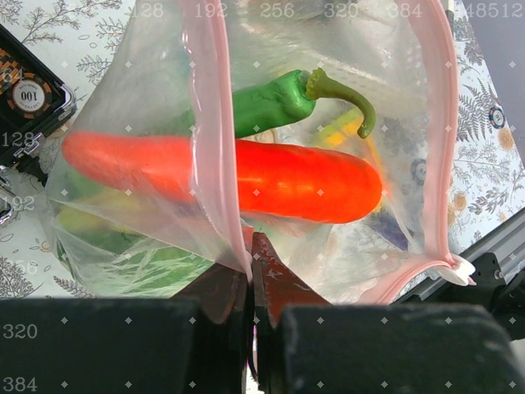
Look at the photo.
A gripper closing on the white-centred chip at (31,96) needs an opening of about three centimetres.
